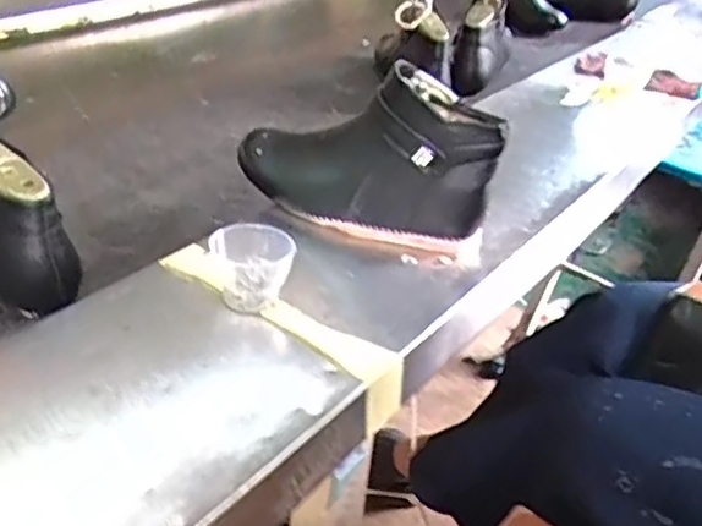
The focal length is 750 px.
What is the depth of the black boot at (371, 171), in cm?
71.9
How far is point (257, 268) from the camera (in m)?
0.582
